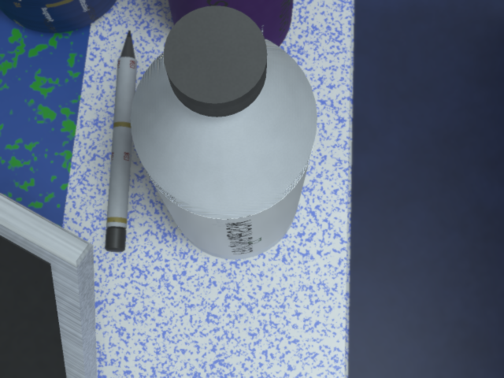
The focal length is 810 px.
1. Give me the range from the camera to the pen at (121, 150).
16.8 inches
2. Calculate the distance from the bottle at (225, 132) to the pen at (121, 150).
7.1 inches
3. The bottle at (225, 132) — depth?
10.1 inches
